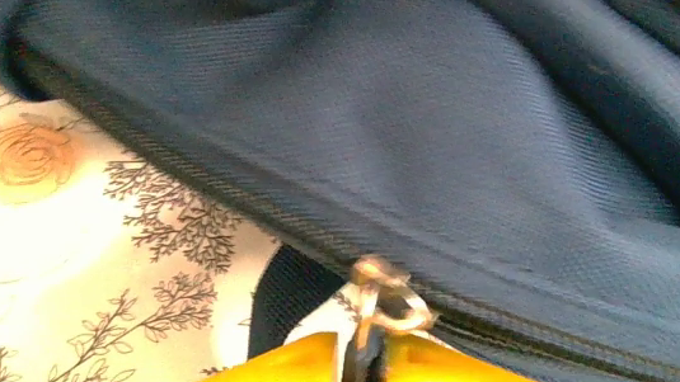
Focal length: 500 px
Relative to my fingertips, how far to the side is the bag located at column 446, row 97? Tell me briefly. Should be 1.3 cm right.
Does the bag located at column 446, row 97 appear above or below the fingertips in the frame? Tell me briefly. The bag located at column 446, row 97 appears above the fingertips in the frame.
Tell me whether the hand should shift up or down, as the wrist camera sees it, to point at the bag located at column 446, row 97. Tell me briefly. Direction: up.
